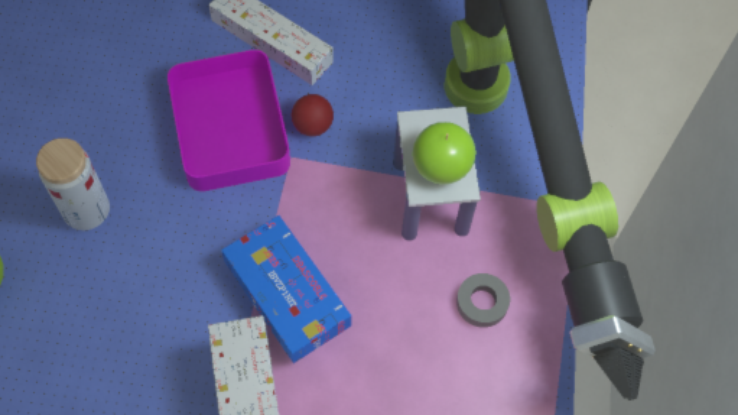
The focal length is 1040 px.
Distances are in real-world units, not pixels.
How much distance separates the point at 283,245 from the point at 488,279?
258 mm

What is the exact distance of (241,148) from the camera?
1387 mm

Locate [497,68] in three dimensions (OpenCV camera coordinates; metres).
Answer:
(0.168, -0.182, 1.367)

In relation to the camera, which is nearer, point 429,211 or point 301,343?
point 301,343

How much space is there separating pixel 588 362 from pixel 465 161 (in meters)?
1.130

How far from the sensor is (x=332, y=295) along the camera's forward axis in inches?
49.59

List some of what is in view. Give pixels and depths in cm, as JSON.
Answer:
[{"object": "jar", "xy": [72, 184], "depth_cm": 122.1}, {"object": "box", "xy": [272, 33], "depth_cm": 142.5}]

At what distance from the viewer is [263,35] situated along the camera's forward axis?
4.672 feet

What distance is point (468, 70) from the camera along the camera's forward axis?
1.327 m

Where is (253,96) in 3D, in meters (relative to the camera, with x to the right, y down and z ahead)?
(-0.159, -0.153, 1.423)

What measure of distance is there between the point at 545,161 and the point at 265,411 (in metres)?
0.424

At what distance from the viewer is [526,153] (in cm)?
139.6

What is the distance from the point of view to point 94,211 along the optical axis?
51.11 inches

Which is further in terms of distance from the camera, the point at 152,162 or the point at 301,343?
the point at 152,162

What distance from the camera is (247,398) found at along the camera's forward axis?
116.7cm

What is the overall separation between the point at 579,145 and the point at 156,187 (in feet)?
1.805

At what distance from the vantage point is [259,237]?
1290 millimetres
